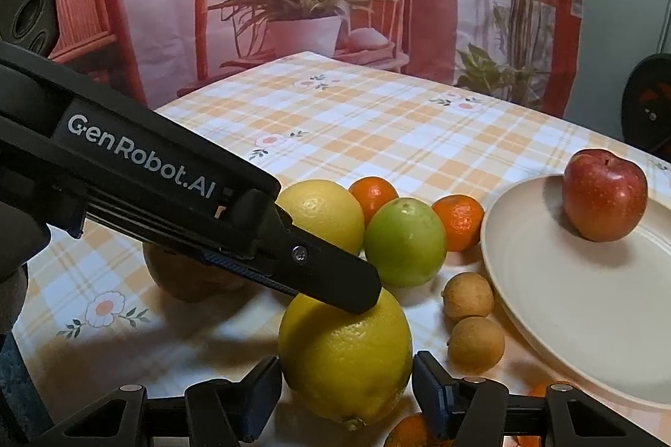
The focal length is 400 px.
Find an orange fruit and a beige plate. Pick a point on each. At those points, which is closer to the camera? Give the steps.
Orange fruit: pixel (461, 213), depth ≈ 22.7 cm
Beige plate: pixel (646, 314), depth ≈ 19.2 cm
Compare the depths: 19.2 < 22.7
Answer: beige plate
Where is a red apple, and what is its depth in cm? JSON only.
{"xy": [604, 191], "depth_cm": 20.4}
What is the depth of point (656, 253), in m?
0.224
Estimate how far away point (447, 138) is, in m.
0.359
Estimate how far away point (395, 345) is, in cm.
13.1
